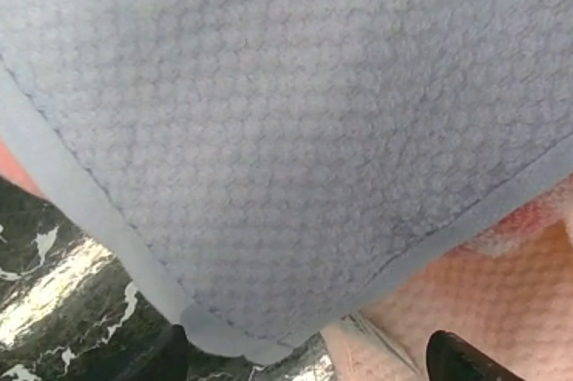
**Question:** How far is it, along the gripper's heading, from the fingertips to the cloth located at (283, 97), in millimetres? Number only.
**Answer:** 25

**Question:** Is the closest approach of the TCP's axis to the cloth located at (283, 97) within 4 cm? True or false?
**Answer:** False.

